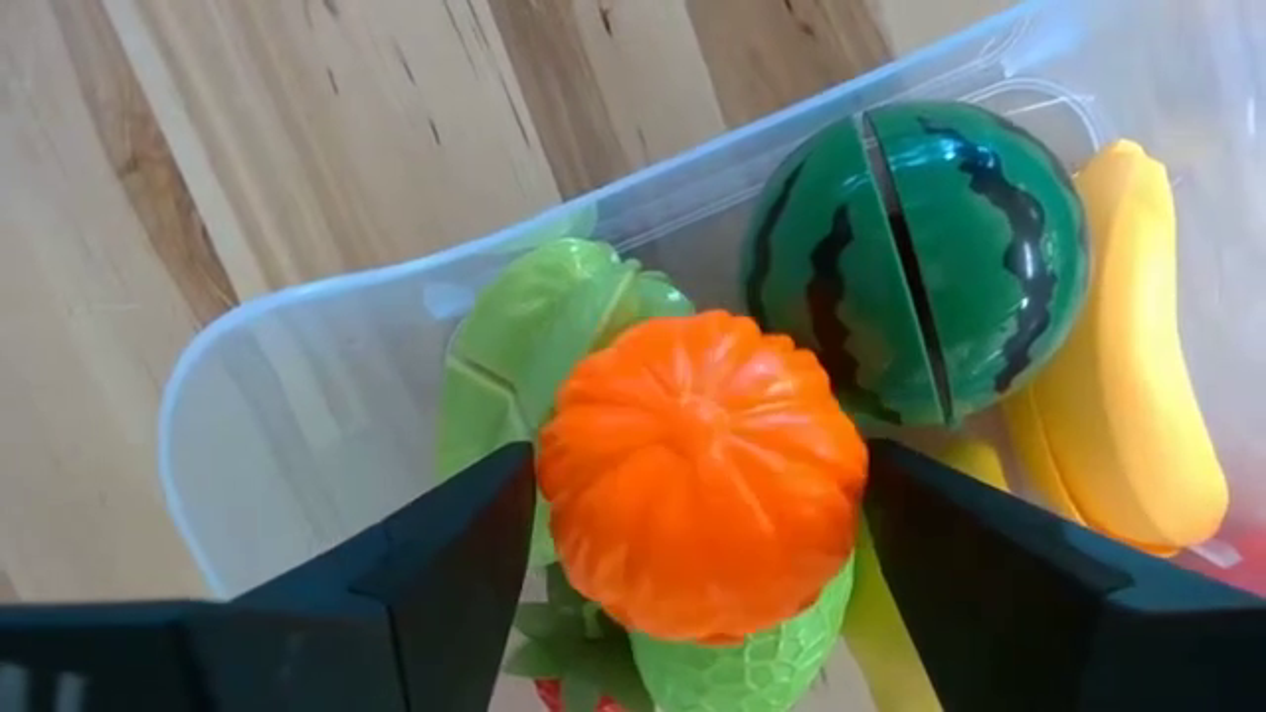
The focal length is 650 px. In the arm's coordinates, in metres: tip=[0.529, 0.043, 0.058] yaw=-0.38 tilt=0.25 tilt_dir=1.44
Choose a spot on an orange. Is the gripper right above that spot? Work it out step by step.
Orange: pixel (703, 485)
Spot straight below the gripper: (702, 467)
Gap right in the image ~ -0.001 m
Gap up in the image ~ 0.003 m
Image right, in the arm's axes = (cos(yaw), sin(yaw)) = (cos(-0.38), sin(-0.38)) = (0.929, -0.371)
Image up, in the arm's axes = (-sin(yaw), cos(yaw)) = (0.371, 0.929)
Move = gap right * image right + gap up * image up = -0.001 * (0.929, -0.371) + 0.003 * (0.371, 0.929) = (0.000, 0.003) m
Target = tip + move = (0.529, 0.043) + (0.000, 0.003) = (0.529, 0.046) m
Length of the move = sqrt(0.000**2 + 0.003**2) = 0.003 m
Lined up (within 0.02 m)? 0.003 < 0.02, so yes
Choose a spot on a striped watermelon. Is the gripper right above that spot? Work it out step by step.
Striped watermelon: pixel (922, 238)
Spot straight below the gripper: (702, 467)
Gap right in the image ~ 0.034 m
Gap up in the image ~ 0.038 m
Image right, in the arm's axes = (cos(yaw), sin(yaw)) = (cos(-0.38), sin(-0.38)) = (0.929, -0.371)
Image up, in the arm's axes = (-sin(yaw), cos(yaw)) = (0.371, 0.929)
Move = gap right * image right + gap up * image up = 0.034 * (0.929, -0.371) + 0.038 * (0.371, 0.929) = (0.046, 0.023) m
Target = tip + move = (0.529, 0.043) + (0.046, 0.023) = (0.575, 0.066) m
Length of the move = sqrt(0.046**2 + 0.023**2) = 0.051 m
Lined up (within 0.02 m)? 0.051 >= 0.02, so no
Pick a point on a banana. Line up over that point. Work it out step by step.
Banana: pixel (1118, 356)
Spot straight below the gripper: (702, 467)
Gap right in the image ~ 0.085 m
Gap up in the image ~ 0.017 m
Image right, in the arm's axes = (cos(yaw), sin(yaw)) = (cos(-0.38), sin(-0.38)) = (0.929, -0.371)
Image up, in the arm's axes = (-sin(yaw), cos(yaw)) = (0.371, 0.929)
Move = gap right * image right + gap up * image up = 0.085 * (0.929, -0.371) + 0.017 * (0.371, 0.929) = (0.085, -0.016) m
Target = tip + move = (0.529, 0.043) + (0.085, -0.016) = (0.614, 0.027) m
Length of the move = sqrt(0.085**2 + (-0.016)**2) = 0.086 m
Already lined up (within 0.02 m)? 0.086 >= 0.02, so no
